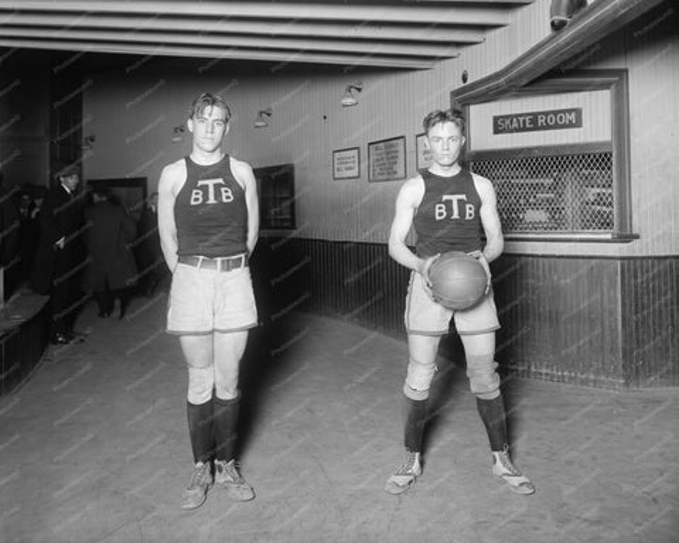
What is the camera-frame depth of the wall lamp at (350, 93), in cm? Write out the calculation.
Opposite edges: (355, 82), (347, 107)
True size across the view: about 26.7 cm
Size in pixels = sqrt((355 - 347)^2 + (107 - 82)^2) = 26 px
Focal length: about 660 px
Depth = focal length * true size / size in pixels = 660 * 26.7 / 26 = 677.8 cm
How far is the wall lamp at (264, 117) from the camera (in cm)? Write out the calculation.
Opposite edges: (267, 107), (260, 128)
True size across the view: about 28.9 cm
Size in pixels = sqrt((267 - 260)^2 + (128 - 107)^2) = 22 px
Depth = focal length * true size / size in pixels = 660 * 28.9 / 22 = 867.0 cm
